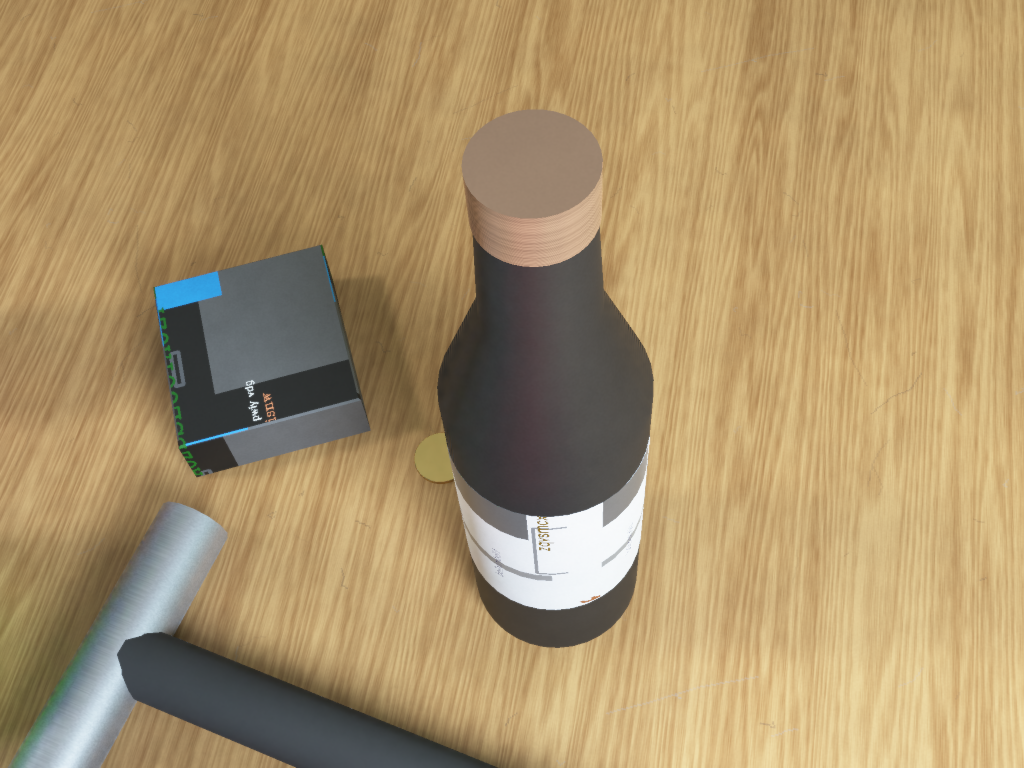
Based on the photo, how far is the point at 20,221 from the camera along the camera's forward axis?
0.56m

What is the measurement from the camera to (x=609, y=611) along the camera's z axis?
0.43 m

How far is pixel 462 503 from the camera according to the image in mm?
380

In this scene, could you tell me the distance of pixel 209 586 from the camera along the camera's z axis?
466mm

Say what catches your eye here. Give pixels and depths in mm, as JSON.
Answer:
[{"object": "bottle", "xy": [545, 389], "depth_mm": 308}, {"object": "coin", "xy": [434, 460], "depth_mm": 486}]

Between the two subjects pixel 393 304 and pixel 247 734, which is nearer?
pixel 247 734

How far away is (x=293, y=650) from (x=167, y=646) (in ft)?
0.15

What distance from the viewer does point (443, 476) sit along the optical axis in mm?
482

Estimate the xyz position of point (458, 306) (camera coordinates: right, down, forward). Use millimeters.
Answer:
(-23, -33, 524)

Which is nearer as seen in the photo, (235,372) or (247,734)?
(247,734)

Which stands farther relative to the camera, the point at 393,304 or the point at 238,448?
the point at 393,304

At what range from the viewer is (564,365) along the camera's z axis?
304 mm

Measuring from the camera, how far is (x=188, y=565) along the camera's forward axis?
0.45 meters

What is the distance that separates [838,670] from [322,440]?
0.699 ft

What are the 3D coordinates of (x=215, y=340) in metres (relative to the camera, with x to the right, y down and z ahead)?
(-0.117, -0.017, 0.490)

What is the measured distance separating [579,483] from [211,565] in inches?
7.37

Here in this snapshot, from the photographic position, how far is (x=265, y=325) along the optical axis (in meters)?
0.49

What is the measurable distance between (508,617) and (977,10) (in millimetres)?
380
